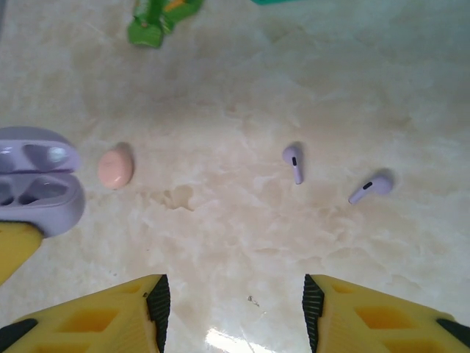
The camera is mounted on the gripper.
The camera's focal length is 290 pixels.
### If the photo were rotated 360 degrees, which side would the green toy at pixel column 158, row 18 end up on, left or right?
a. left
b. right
a

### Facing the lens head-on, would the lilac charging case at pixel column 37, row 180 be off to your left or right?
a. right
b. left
a

